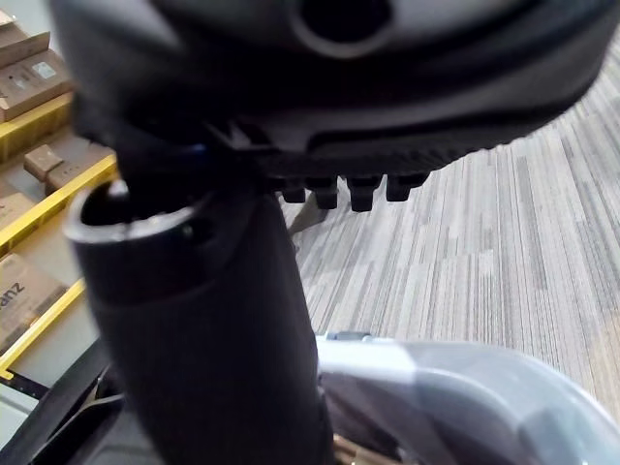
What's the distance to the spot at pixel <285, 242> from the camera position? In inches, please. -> 3
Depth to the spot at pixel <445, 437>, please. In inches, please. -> 4
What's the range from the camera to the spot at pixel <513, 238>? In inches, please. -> 30
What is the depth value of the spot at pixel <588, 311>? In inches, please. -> 22
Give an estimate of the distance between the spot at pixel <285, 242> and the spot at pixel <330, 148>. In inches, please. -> 1
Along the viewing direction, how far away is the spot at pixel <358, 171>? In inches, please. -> 3
